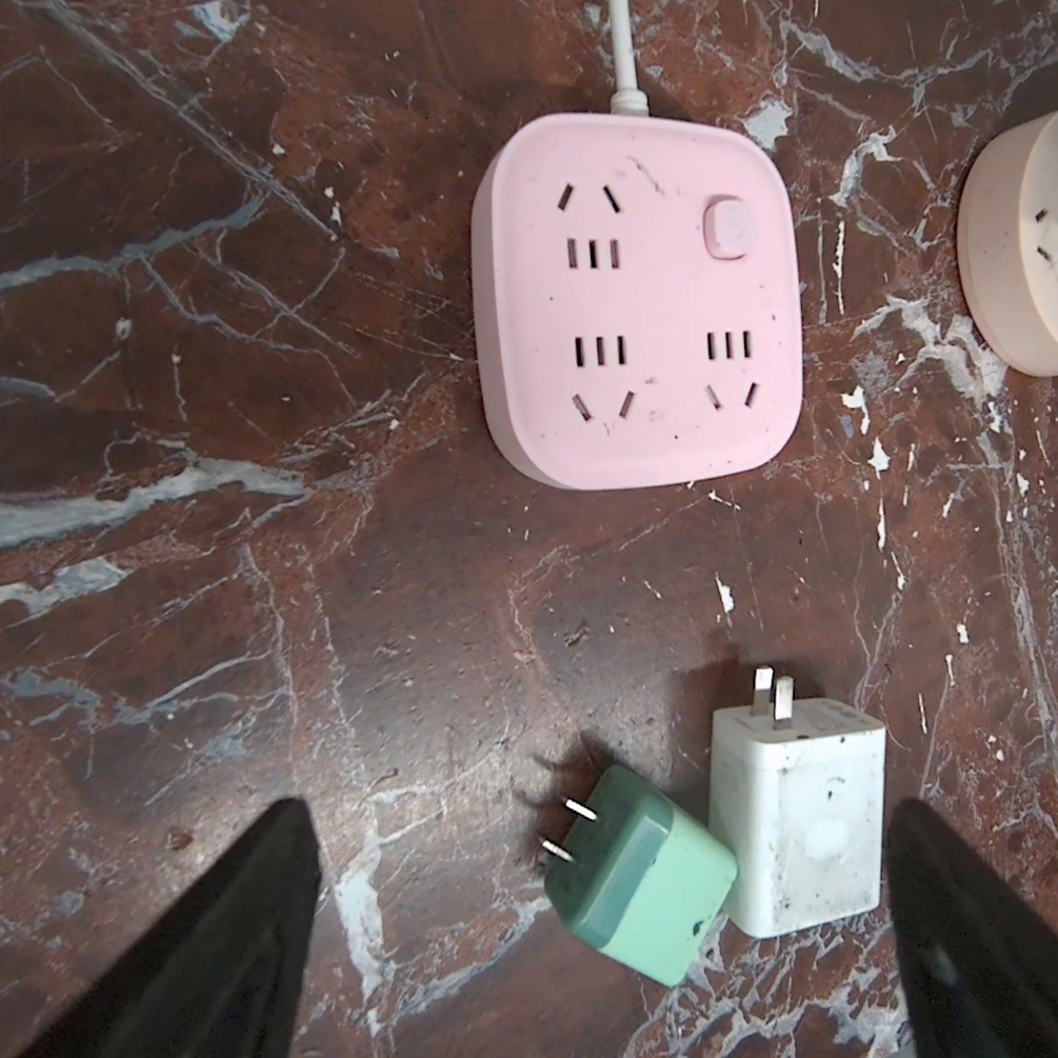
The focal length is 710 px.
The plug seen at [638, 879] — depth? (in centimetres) Roughly 20.6 cm
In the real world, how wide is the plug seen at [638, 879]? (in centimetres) Roughly 5.0 cm
